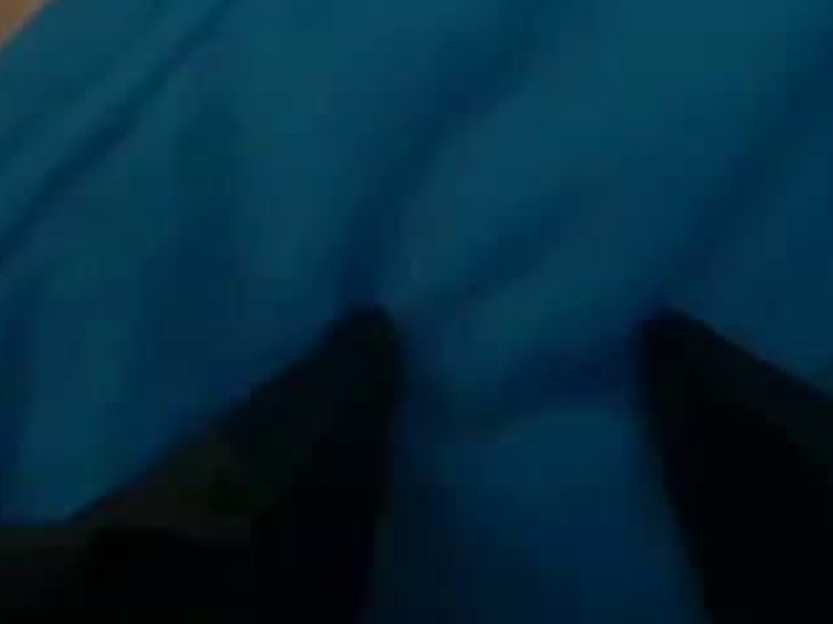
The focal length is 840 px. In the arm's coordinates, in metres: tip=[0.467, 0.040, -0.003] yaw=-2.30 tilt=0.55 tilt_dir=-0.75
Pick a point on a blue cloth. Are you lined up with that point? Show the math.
Blue cloth: pixel (568, 37)
Where the gripper would land: (540, 361)
Gap right in the picture ≈ 0.003 m
Gap up in the picture ≈ 0.040 m
Picture right, in the arm's axes = (cos(yaw), sin(yaw)) = (cos(-2.30), sin(-2.30)) = (-0.666, -0.746)
Picture up, in the arm's axes = (-sin(yaw), cos(yaw)) = (0.746, -0.666)
Move = gap right × picture right + gap up × picture up = 0.003 × (-0.666, -0.746) + 0.040 × (0.746, -0.666) = (0.028, -0.029) m
Target = tip + move = (0.467, 0.040) + (0.028, -0.029) = (0.495, 0.011) m
Distance to move = √(0.028² + (-0.029)²) = 0.040 m
Lined up (within 0.02 m)? 0.040 ≥ 0.02, so no
